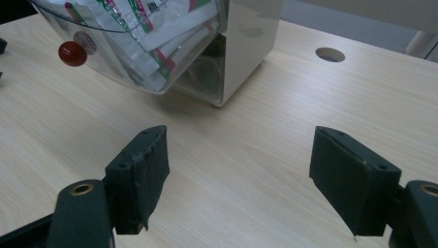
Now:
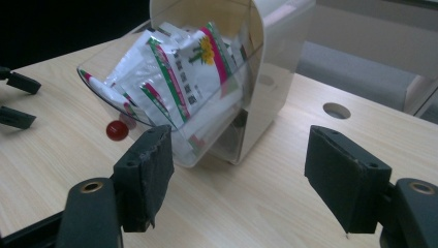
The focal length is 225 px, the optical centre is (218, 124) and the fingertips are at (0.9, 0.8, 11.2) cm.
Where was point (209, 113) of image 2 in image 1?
[176, 26]
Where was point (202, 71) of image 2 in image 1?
out of view
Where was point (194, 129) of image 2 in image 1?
[159, 43]
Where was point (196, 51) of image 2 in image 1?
out of view
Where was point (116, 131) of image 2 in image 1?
[70, 54]
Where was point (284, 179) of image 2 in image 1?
[273, 120]
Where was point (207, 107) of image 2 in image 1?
[172, 20]
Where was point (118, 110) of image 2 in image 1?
[63, 18]
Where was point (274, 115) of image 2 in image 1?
[260, 60]
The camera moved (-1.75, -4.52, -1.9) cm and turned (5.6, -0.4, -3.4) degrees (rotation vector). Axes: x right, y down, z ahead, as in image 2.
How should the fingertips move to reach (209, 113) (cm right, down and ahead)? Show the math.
In image 1: (176, 26)
Lens distortion: small
Without the rotation = (176, 26) rotated by (-5.6, 0.4, 3.4) degrees = (184, 49)
Parallax in y = 49 - 113 = -64 px
Pixels from centre = 49 - 124 = -75 px
Depth = (focal length * move down - pixels from centre * move ahead) / parallax = (225 * (-4.52) - (-75) * (-1.9)) / (-64) = (-1017 - 142.5) / (-64) = -1159.5 / (-64) = 18.1 cm
Right of the camera = (x - centre x) * depth / focal length = (209 - 218) * 18.1 / 225 = -0.7 cm
Down from the camera = (y - centre y) * depth / focal length = (113 - 124) * 18.1 / 225 = -0.9 cm
Offset = (right, down, depth) - fingertips = (-0.7, -0.9, 18.1) - (0.9, 0.8, 11.2) = (-1.6, -1.7, 6.9) cm
Is that point where the fingertips would close? no
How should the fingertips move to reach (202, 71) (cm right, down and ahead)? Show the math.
In image 1: out of view, so can't triangulate
Estimated depth ≈ 17.8 cm
Right of the camera = (x - centre x) * depth / focal length = (202 - 218) * 17.8 / 225 = -1.3 cm
Down from the camera = (y - centre y) * depth / focal length = (71 - 124) * 17.8 / 225 = -4.2 cm
Offset = (right, down, depth) - fingertips = (-1.3, -4.2, 17.8) - (0.9, 0.8, 11.2) = (-2.2, -5.0, 6.6) cm
Is that point where the fingertips would close? no
